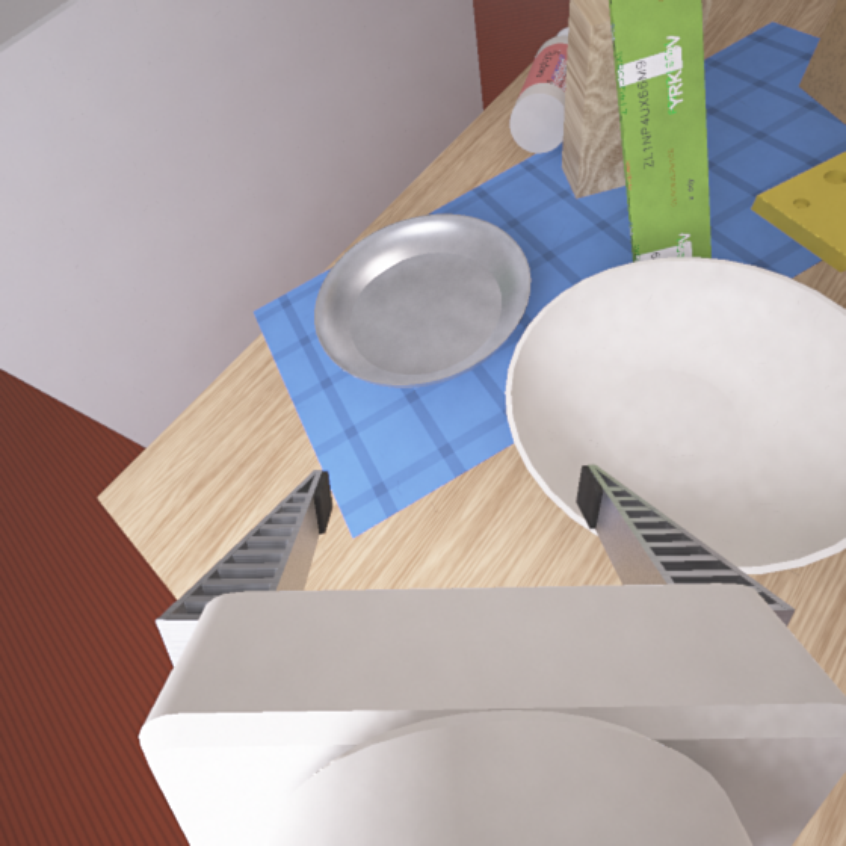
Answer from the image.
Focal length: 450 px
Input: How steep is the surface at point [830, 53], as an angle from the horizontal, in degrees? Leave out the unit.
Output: 90
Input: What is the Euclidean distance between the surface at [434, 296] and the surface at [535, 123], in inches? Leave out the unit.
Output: 7.5
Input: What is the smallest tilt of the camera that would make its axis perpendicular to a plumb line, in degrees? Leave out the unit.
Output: 60
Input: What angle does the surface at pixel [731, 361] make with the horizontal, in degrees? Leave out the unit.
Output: 27
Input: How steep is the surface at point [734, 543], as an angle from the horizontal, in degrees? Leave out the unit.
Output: 44
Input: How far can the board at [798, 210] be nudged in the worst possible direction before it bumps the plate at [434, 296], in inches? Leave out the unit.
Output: 6.9
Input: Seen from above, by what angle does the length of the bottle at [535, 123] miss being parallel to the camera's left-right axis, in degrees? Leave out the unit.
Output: 70
